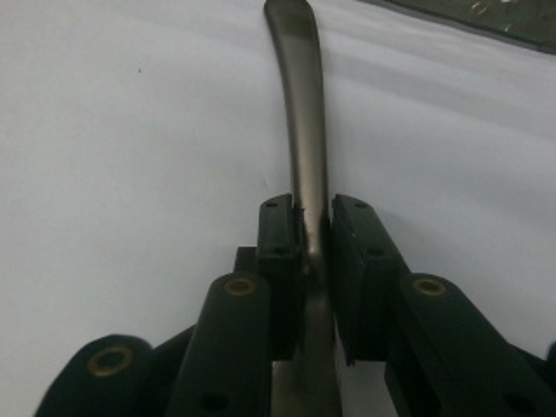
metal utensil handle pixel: (303, 146)
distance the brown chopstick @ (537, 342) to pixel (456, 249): Brown chopstick not visible
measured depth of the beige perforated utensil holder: Not in the image
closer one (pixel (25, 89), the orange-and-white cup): Not in the image
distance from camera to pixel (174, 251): 12.4 centimetres
